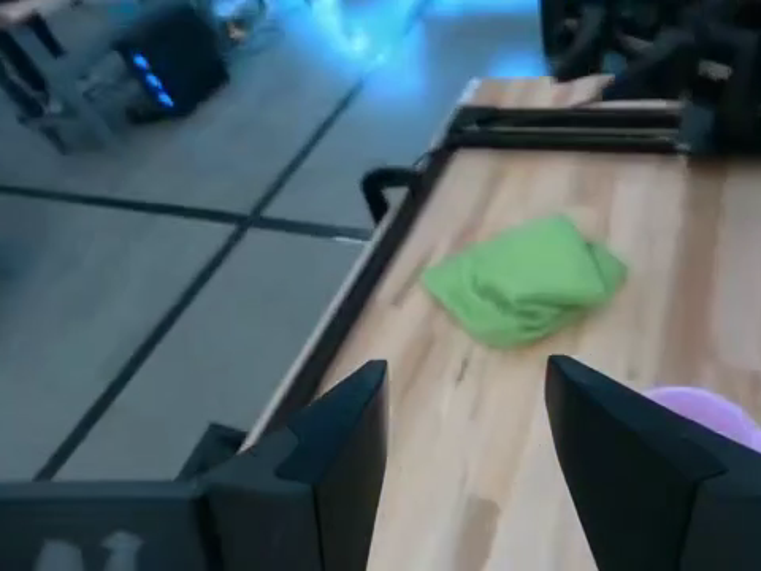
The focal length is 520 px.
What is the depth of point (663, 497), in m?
0.064
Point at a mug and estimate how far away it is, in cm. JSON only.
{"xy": [695, 403], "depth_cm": 35.5}
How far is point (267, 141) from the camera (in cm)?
270.8
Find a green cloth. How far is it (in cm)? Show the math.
Location: (536, 276)
Opposite edges: (456, 318), (598, 244)
Apparent span = √((598 − 456)² + (318 − 244)²) = 160 px
Actual span ≈ 17.0 cm
Depth = focal length × actual span ÷ apparent span = 520 × 17.0 ÷ 160 = 55.2 cm
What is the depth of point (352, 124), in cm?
260.6
